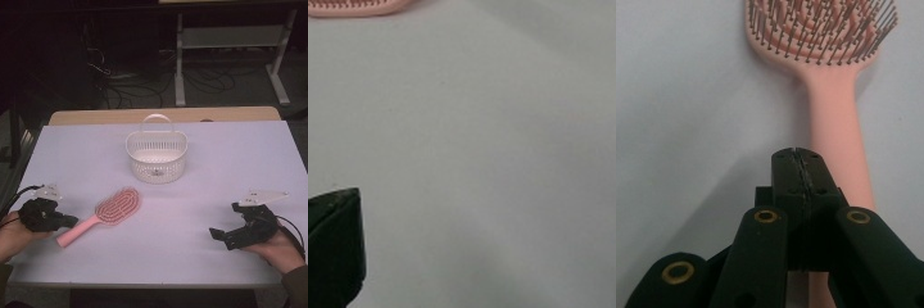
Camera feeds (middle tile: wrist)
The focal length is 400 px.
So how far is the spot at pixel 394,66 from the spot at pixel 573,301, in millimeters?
161 millimeters
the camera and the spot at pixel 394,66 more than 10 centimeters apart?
yes
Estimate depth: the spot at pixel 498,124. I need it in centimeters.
18.3 centimeters
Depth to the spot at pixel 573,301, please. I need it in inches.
5.0 inches
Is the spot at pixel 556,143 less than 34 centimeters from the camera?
yes
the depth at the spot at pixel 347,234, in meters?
0.086 meters
